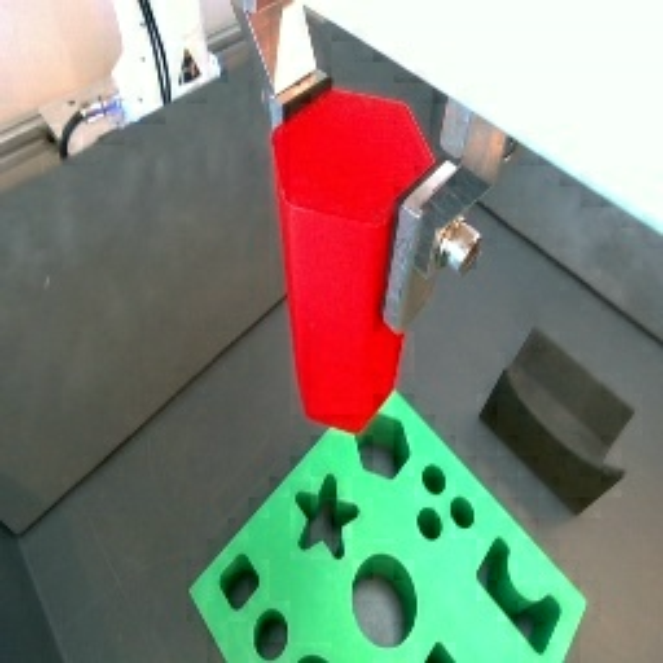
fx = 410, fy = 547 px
farther from camera: the point at (242, 467) than the green block near (337, 584)?
[A] Yes
[B] No
-> A
Is the point at (195, 325) at less than 24 cm from the camera?
[A] Yes
[B] No
-> B
what is the distance from camera to the point at (503, 262) minus the distance to the point at (16, 387)
[A] 22 cm
[B] 11 cm
-> A
How far is the point at (426, 182) from where the picture was taken?
[A] 21 cm
[B] 6 cm
[C] 40 cm
[D] 11 cm
-> D
Where along the depth axis is the point at (224, 596), counting from the camera?
[A] 54 cm
[B] 32 cm
-> B
Depth estimate for the point at (451, 485), please.
[A] 73 cm
[B] 37 cm
-> B
